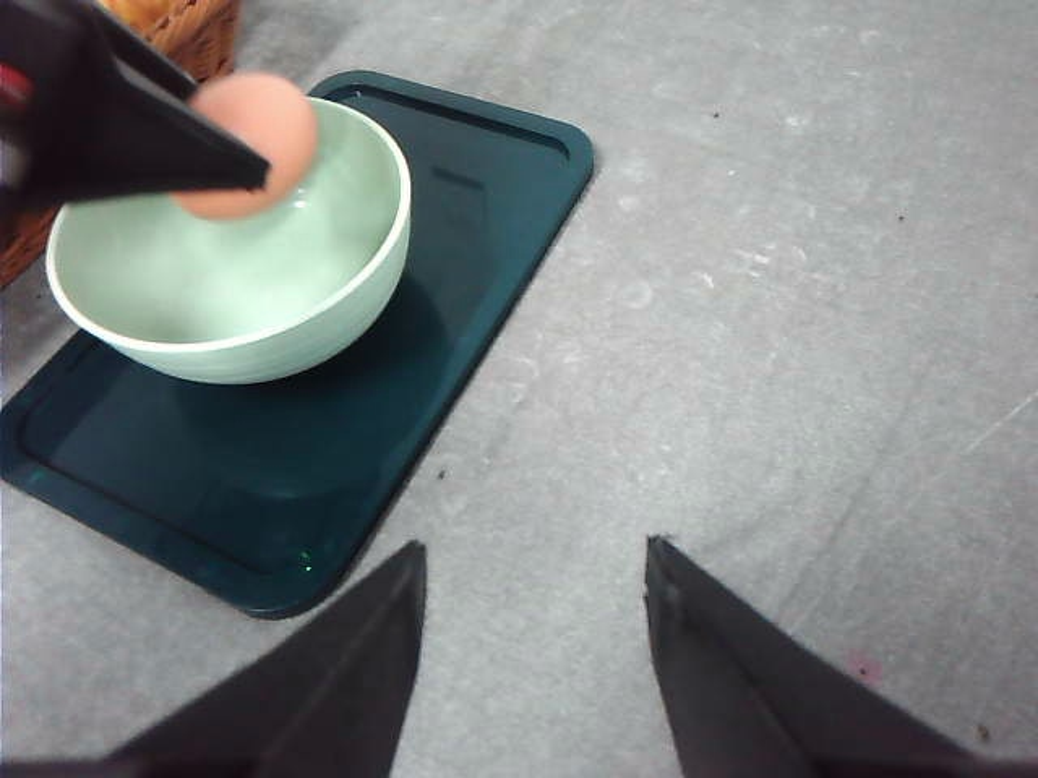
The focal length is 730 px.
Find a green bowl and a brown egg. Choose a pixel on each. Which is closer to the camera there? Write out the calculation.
Green bowl: at (227, 276), depth ≈ 32.2 cm
Brown egg: at (252, 143), depth ≈ 23.8 cm
Compare the depths: 23.8 < 32.2
Answer: brown egg
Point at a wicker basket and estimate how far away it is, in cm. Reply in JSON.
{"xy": [180, 28], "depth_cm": 34.6}
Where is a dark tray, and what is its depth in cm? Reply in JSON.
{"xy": [437, 339], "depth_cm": 31.0}
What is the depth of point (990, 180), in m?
0.349
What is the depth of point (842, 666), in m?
0.238
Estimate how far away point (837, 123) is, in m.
0.375
